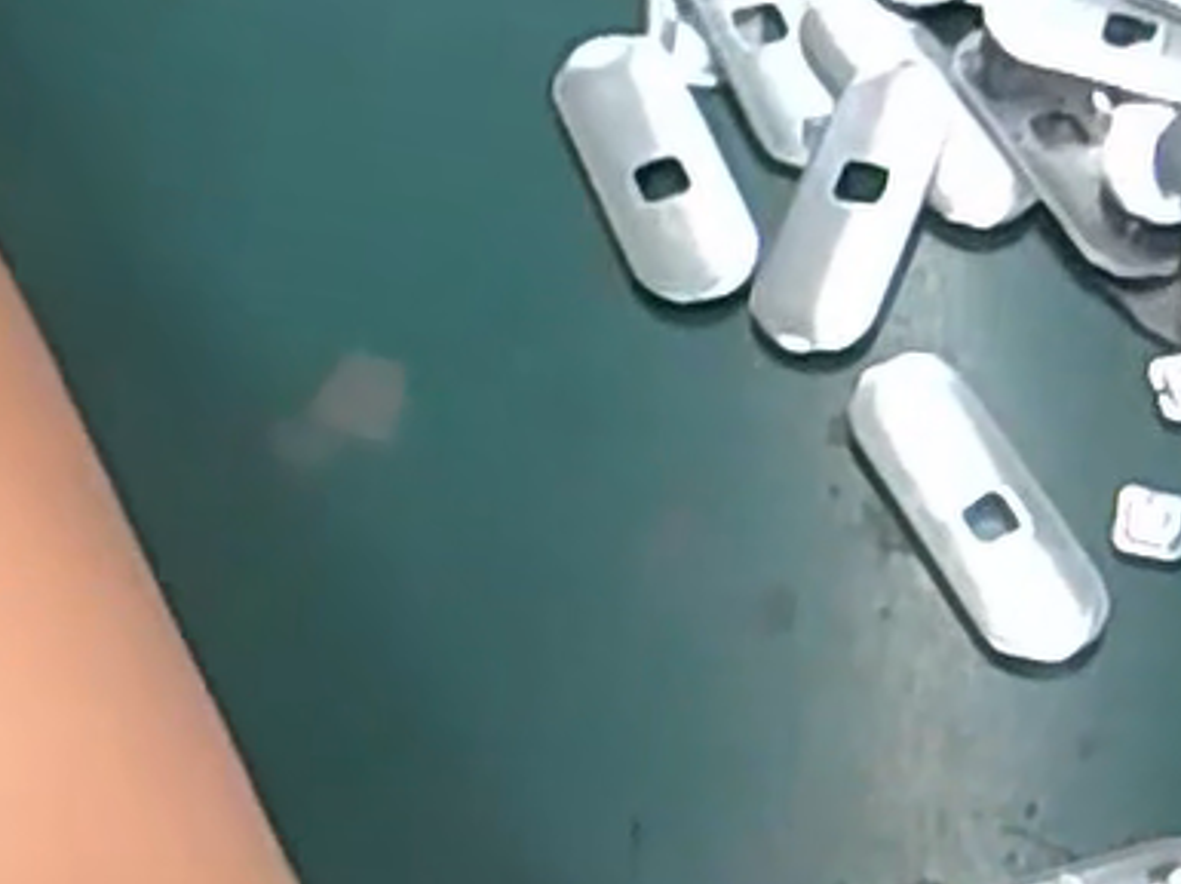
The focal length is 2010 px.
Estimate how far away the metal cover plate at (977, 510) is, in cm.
27.9
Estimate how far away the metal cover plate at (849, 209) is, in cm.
30.0
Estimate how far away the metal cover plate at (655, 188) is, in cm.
30.3
